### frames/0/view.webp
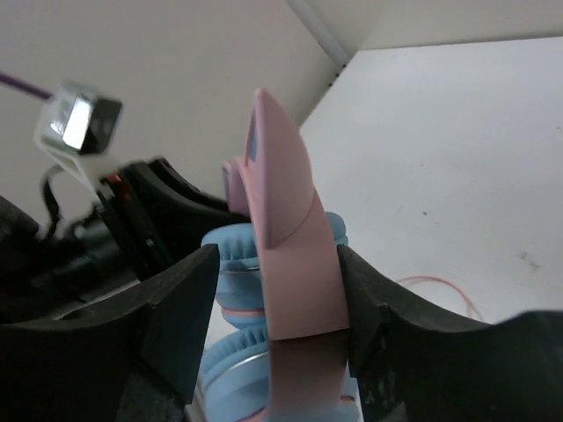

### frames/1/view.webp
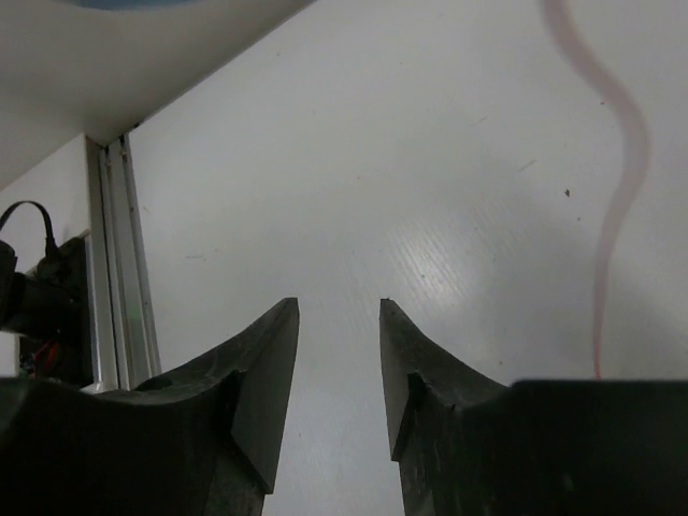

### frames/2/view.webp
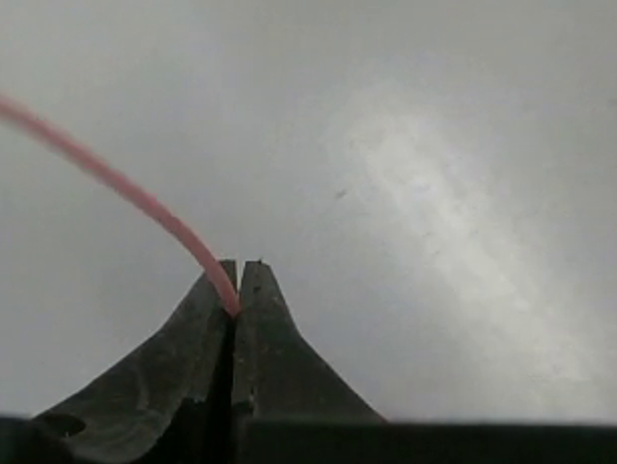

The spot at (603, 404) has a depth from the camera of 10.4 in.
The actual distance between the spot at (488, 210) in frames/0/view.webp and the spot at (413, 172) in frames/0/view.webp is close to 5.2 in.
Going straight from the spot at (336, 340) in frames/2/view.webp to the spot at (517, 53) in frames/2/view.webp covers 5.2 in.
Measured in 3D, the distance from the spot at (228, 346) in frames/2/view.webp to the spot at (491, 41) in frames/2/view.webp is 9.7 in.
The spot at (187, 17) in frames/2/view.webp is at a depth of 15.1 in.
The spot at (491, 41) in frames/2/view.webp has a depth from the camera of 12.4 in.
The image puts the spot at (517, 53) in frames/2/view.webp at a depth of 12.2 in.
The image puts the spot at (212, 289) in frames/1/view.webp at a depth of 16.4 in.
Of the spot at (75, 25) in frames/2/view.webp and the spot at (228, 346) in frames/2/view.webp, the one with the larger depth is the spot at (75, 25) in frames/2/view.webp.
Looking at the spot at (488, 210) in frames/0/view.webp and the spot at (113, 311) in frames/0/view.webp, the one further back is the spot at (488, 210) in frames/0/view.webp.
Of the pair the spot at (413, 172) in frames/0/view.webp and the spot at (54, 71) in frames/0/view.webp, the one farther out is the spot at (54, 71) in frames/0/view.webp.
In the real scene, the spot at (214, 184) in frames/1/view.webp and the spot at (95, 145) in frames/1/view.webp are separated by 11.3 in, point to point.
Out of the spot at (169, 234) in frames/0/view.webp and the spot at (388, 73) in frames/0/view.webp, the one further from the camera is the spot at (388, 73) in frames/0/view.webp.
